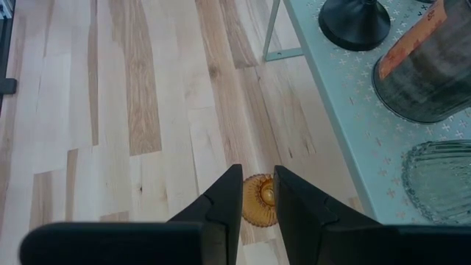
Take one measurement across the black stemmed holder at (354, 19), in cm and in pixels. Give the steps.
Physical size: about 6.7 cm
Edge pixels: (319, 25), (390, 25)
Size in the image = 390 - 319 = 71 px
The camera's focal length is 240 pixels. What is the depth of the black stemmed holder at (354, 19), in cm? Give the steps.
Distance from the camera = focal length * physical size / size in the image = 240 * 6.7 / 71 = 22.6 cm
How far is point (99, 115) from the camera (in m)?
0.360
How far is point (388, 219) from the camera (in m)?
0.173
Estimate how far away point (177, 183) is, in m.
0.328
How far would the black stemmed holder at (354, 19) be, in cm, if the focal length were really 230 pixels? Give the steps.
Distance from the camera = focal length * physical size / size in the image = 230 * 6.7 / 71 = 21.7 cm
